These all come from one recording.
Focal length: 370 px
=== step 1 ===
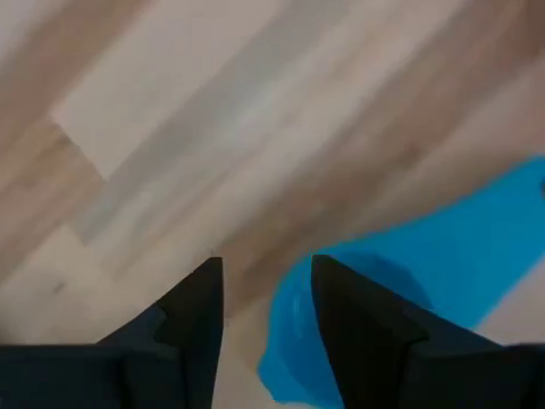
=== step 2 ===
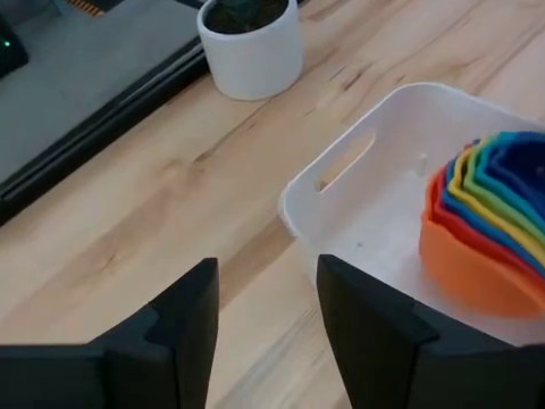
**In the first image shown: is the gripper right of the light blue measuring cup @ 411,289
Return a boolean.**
false

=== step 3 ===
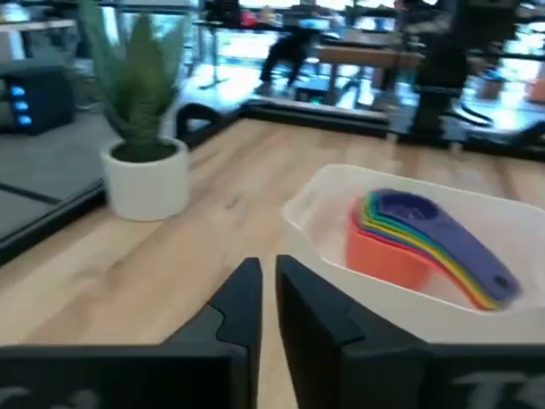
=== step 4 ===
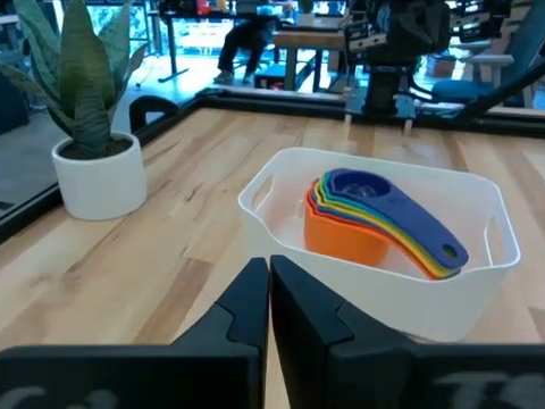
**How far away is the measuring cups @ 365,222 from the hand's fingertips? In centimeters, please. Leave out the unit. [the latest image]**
20.0

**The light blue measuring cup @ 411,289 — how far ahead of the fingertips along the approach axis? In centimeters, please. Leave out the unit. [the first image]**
0.9

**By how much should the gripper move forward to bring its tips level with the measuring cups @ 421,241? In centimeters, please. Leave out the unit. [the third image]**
15.9

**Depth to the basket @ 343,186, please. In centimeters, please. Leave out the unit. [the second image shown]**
26.7

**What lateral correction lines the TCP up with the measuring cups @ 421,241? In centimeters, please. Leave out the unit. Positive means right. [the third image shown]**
13.4

